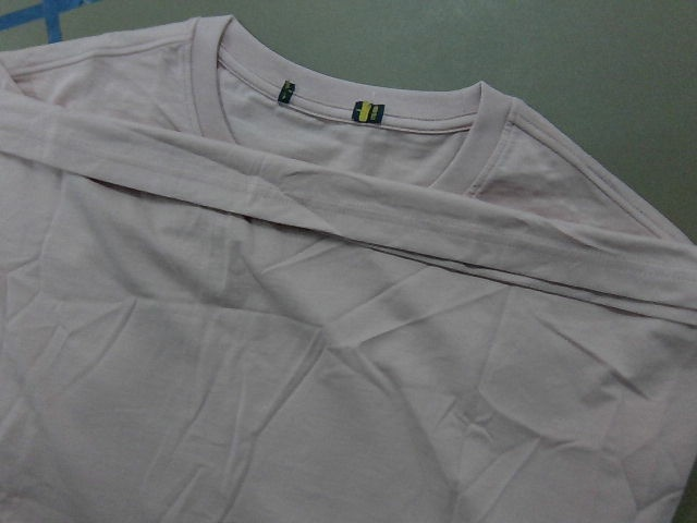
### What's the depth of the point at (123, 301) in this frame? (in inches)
12in.

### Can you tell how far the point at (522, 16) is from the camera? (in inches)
11in.

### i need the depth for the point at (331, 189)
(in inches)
11in.

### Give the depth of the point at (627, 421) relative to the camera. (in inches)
10in.

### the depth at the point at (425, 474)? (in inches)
11in.

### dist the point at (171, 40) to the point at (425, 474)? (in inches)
11in.

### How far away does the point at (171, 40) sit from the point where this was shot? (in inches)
12in.

